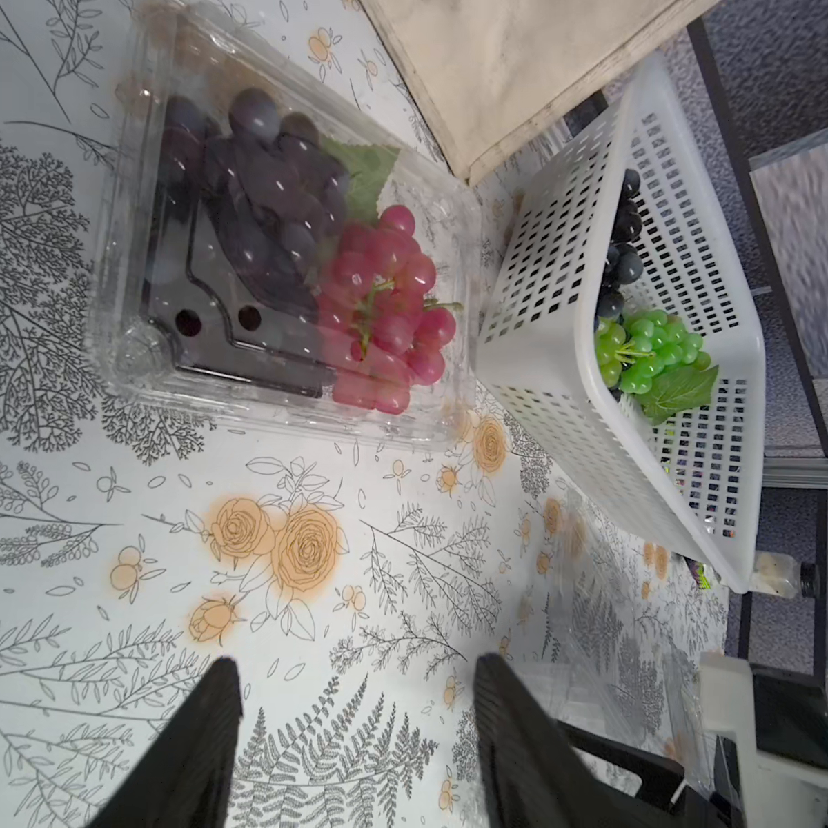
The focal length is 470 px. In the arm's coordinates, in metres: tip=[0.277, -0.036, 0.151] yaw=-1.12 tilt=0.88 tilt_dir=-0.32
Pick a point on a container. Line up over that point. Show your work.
Container: at (213, 334)
Going straight down, the gripper lands at: (148, 569)
Error right in the image ≈ 0.000 m
Error up in the image ≈ 0.082 m
Image right, in the arm's axes = (cos(yaw), sin(yaw)) = (cos(-1.12), sin(-1.12)) = (0.436, -0.900)
Image up, in the arm's axes = (-sin(yaw), cos(yaw)) = (0.900, 0.436)
Move = error right × image right + error up × image up = 0.000 × (0.436, -0.900) + 0.082 × (0.900, 0.436) = (0.074, 0.036) m
Target = tip + move = (0.277, -0.036) + (0.074, 0.036) = (0.351, 0.000) m
Distance to move = √(0.074² + 0.036²) = 0.082 m
Lined up already (within 0.02 m)? 0.082 ≥ 0.02, so no
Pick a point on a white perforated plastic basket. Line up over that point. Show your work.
White perforated plastic basket: at (673, 501)
Going straight down, the gripper lands at: (148, 569)
Error right in the image ≈ 0.286 m
Error up in the image ≈ 0.018 m
Image right, in the arm's axes = (cos(yaw), sin(yaw)) = (cos(-1.12), sin(-1.12)) = (0.436, -0.900)
Image up, in the arm's axes = (-sin(yaw), cos(yaw)) = (0.900, 0.436)
Move = error right × image right + error up × image up = 0.286 × (0.436, -0.900) + 0.018 × (0.900, 0.436) = (0.141, -0.250) m
Target = tip + move = (0.277, -0.036) + (0.141, -0.250) = (0.418, -0.286) m
Distance to move = √(0.141² + (-0.250)²) = 0.287 m
Lined up already (within 0.02 m)? 0.287 ≥ 0.02, so no
